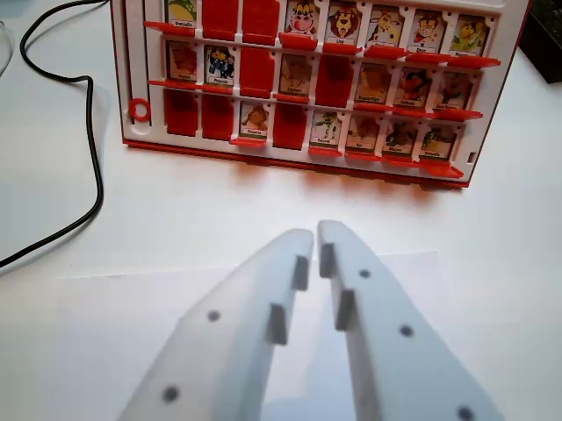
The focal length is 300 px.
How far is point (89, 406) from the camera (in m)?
0.20
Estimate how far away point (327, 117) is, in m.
0.26
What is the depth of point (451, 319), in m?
0.23
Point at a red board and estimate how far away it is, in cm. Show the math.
Pixel: (132, 79)
Opposite edges: (118, 94), (500, 94)
Size in the image = 500 - 118 = 382 px
Physical size ≈ 30.5 cm
Distance = focal length × physical size / size in the image = 300 × 30.5 / 382 = 24.0 cm
